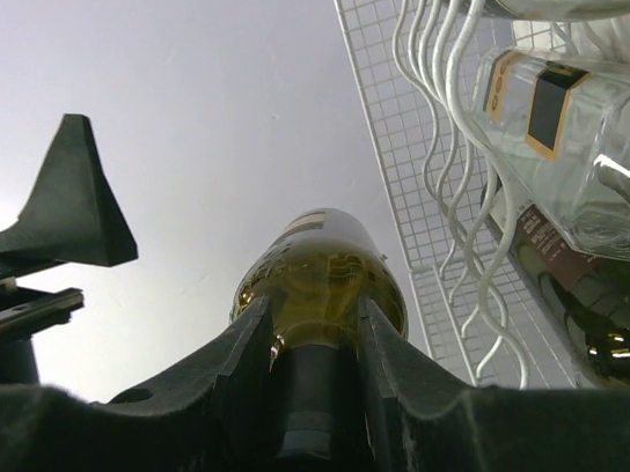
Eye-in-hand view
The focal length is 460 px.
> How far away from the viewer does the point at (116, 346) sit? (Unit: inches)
Roughly 22 inches.
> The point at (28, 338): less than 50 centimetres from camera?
Yep
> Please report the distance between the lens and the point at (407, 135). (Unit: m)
The camera is 0.48 metres from the point at (407, 135).
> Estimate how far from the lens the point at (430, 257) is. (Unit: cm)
I'd estimate 48 centimetres.
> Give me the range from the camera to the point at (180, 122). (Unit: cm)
About 53 centimetres from the camera.
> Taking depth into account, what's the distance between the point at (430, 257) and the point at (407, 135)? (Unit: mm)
Roughly 131 millimetres.
